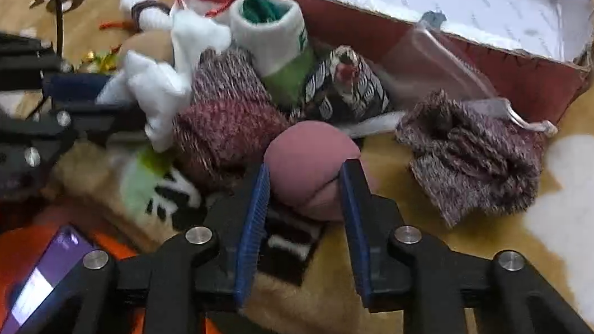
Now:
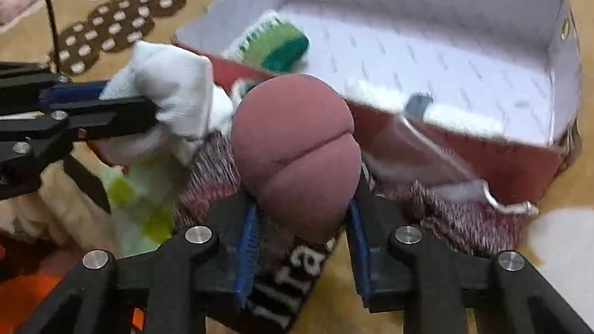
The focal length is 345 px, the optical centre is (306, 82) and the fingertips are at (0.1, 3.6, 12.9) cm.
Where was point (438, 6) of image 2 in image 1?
out of view
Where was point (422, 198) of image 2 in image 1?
[448, 108]
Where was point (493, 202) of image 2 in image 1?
[516, 118]
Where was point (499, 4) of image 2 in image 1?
out of view
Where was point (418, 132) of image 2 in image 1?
[438, 42]
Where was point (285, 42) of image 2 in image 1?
out of view
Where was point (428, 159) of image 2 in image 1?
[447, 73]
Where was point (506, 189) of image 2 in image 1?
[528, 106]
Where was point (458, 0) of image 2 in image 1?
out of view
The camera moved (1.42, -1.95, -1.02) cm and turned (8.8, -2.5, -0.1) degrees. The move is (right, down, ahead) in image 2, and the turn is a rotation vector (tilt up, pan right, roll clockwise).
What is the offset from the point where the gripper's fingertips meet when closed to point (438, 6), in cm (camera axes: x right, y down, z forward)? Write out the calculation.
Match in image 1: out of view, so can't triangulate
Depth by eye ~ 29.5 cm
Right of the camera ~ 12.1 cm
Down from the camera ~ -6.9 cm
From the fingertips = (right, down, depth) - fingertips = (12.1, -6.9, 29.5) - (0.1, 3.6, 12.9) = (12.0, -10.5, 16.6) cm
Between the fingers? no
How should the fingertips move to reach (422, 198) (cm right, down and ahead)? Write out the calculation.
Match in image 1: (448, 108)
Lens distortion: large, but it has little effect on this depth
Without the rotation = (448, 108) rotated by (-8.8, 2.5, 0.1) degrees = (470, 164)
Parallax in x = 470 - 422 = 48 px
Pixels from centre = 470 - 306 = 164 px
Depth = (focal length * move right - pixels from centre * move ahead) / parallax = (345 * 1.42 - 164 * (-1.02)) / 48 = (489.9 - (-167.28)) / 48 = 657.18 / 48 = 13.7 cm
Right of the camera ~ 5.0 cm
Down from the camera ~ 5.0 cm
From the fingertips = (right, down, depth) - fingertips = (5.0, 5.0, 13.7) - (0.1, 3.6, 12.9) = (4.9, 1.4, 0.8) cm
Between the fingers? maybe
